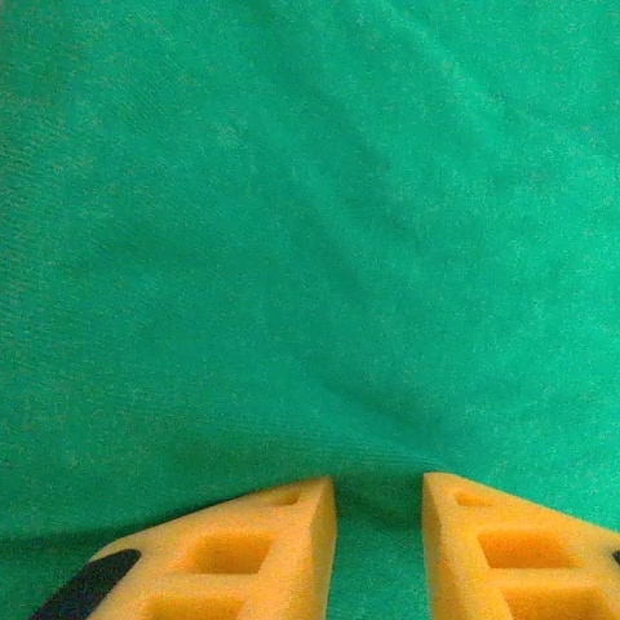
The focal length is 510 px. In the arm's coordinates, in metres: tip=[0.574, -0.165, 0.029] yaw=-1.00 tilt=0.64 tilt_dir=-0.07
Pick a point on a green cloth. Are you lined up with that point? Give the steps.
Green cloth: pixel (375, 244)
Spot straight below the gripper: (375, 501)
Error right in the picture ≈ -0.001 m
Error up in the picture ≈ 0.047 m
Picture right, in the arm's axes = (cos(yaw), sin(yaw)) = (cos(-1.00), sin(-1.00)) = (0.540, -0.841)
Picture up, in the arm's axes = (-sin(yaw), cos(yaw)) = (0.841, 0.540)
Move = error right × picture right + error up × picture up = -0.001 × (0.540, -0.841) + 0.047 × (0.841, 0.540) = (0.039, 0.026) m
New position = tip + move = (0.574, -0.165) + (0.039, 0.026) = (0.613, -0.139) m
Length of the move = √(0.039² + 0.026²) = 0.047 m
Lined up (within 0.02 m)? 0.047 ≥ 0.02, so no
